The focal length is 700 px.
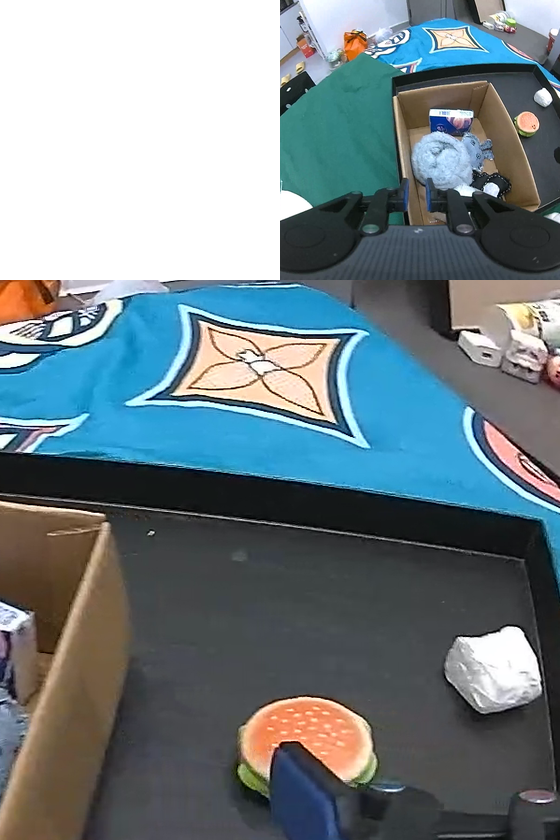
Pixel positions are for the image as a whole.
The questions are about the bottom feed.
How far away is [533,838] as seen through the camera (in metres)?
0.08

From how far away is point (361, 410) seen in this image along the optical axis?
565mm

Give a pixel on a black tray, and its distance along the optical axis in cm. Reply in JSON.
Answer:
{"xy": [299, 602], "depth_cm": 39.9}

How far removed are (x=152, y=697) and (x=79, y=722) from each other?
0.310 ft

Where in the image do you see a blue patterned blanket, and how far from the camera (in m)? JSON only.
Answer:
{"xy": [252, 378], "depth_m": 0.584}

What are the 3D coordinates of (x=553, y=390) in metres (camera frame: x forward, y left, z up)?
(0.733, -0.315, 0.189)

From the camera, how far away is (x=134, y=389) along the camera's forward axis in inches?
21.82

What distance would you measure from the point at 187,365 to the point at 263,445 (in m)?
0.13

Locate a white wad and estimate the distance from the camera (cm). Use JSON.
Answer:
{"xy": [492, 670], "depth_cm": 34.7}

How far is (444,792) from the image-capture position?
12.73 inches

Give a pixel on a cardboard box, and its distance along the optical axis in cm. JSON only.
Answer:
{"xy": [84, 661], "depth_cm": 25.1}

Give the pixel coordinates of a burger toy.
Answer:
(309, 730)

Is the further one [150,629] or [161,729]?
[150,629]

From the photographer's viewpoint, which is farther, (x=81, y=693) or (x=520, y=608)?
(x=520, y=608)

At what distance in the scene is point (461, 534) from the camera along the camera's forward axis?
439 millimetres

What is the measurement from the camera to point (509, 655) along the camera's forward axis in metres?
0.35

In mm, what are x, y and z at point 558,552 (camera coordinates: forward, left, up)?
(455, -194, 6)

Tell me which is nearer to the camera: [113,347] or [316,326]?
[113,347]

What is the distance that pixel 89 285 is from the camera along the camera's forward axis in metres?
1.55

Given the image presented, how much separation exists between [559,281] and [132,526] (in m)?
0.76

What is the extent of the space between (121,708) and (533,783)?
0.711 feet

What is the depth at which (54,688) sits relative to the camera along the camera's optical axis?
222 mm
